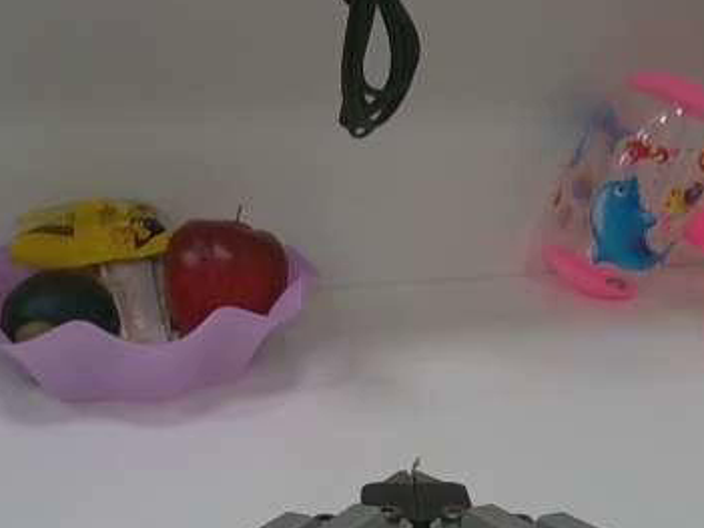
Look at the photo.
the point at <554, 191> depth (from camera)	66.8cm
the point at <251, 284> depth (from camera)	47.5cm
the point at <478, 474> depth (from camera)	38.3cm
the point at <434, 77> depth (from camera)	61.3cm
